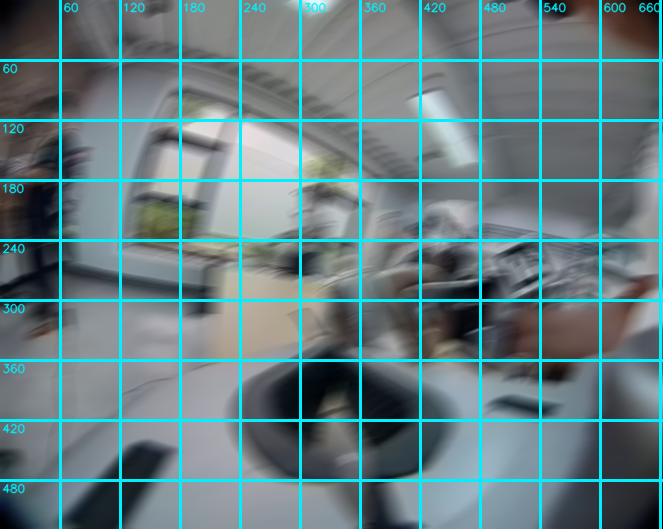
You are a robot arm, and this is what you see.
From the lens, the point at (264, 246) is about 2.60 metres away.
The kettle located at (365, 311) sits 0.21 metres from the camera.
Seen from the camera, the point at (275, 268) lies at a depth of 2.78 metres.
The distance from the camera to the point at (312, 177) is 2.68 metres.
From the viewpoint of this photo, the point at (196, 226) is 1.95 metres away.
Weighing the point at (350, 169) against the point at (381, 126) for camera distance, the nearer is the point at (381, 126).
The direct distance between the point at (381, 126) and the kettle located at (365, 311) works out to 2.77 metres.
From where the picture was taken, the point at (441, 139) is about 1.84 metres away.
